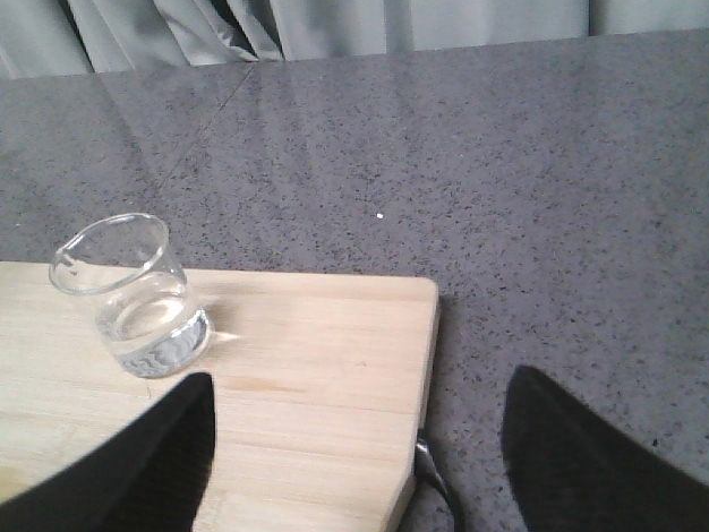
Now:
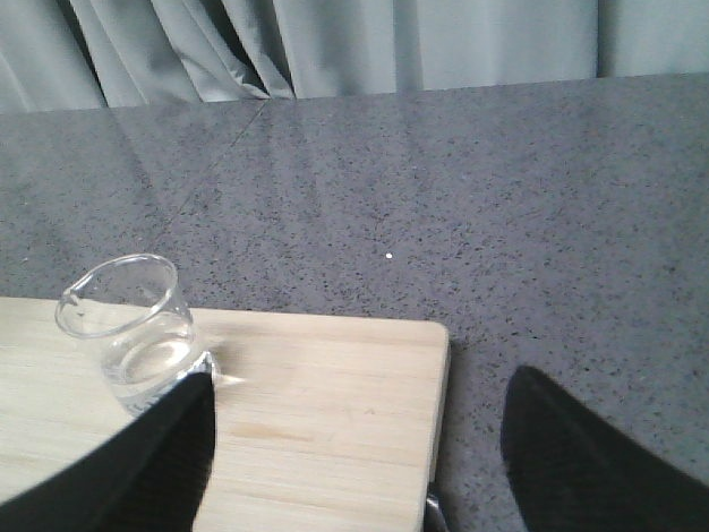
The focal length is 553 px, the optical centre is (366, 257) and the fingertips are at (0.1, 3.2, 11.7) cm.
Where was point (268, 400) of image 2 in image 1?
[262, 354]
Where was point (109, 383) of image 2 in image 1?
[104, 339]
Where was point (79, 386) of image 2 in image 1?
[76, 343]
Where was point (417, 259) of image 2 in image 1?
[407, 219]
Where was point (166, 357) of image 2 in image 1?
[160, 315]
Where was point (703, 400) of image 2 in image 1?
[685, 347]
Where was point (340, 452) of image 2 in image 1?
[333, 402]
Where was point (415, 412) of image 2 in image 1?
[405, 363]
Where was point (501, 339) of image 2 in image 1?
[489, 293]
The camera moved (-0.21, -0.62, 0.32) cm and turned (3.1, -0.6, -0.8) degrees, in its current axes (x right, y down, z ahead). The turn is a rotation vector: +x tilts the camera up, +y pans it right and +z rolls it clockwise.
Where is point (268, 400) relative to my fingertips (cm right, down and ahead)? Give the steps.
Match in image 1: (262, 354)
Lens distortion: small
With the camera's turn undone = (262, 354) rotated by (-3.1, 0.6, 0.8) degrees = (265, 384)
Shift in y = 384 − 400 = -16 px
Pixels from centre = 384 − 257 = 127 px
Depth = (focal length × move down − pixels from centre × move ahead) ÷ shift = (553 × (-0.62) − 127 × 0.32) ÷ (-16) = (-342.86 − 40.64) ÷ (-16) = -383.5 ÷ (-16) = 24.0 cm
Right of the camera = (x − centre x) × depth ÷ focal length = (268 − 366) × 24.0 ÷ 553 = -4.3 cm
Down from the camera = (y − centre y) × depth ÷ focal length = (400 − 257) × 24.0 ÷ 553 = 6.2 cm
Offset = (right, down, depth) − fingertips = (-4.3, 6.2, 24.0) − (0.1, 3.2, 11.7) = (-4.4, 3.0, 12.3) cm
Between the fingers? no
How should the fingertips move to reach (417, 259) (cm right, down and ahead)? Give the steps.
Match in image 1: (407, 219)
Lens distortion: small
With the camera's turn undone = (407, 219) rotated by (-3.1, 0.6, 0.8) degrees = (413, 250)
Shift in y = 250 − 259 = -9 px, too small to triangulate
Depth by eye ≈ 33.8 cm
Right of the camera = (x − centre x) × depth ÷ focal length = (417 − 366) × 33.8 ÷ 553 = 3.1 cm
Down from the camera = (y − centre y) × depth ÷ focal length = (259 − 257) × 33.8 ÷ 553 = 0.1 cm
Offset = (right, down, depth) − fingertips = (3.1, 0.1, 33.8) − (0.1, 3.2, 11.7) = (3.0, -3.1, 22.1) cm
Between the fingers? no
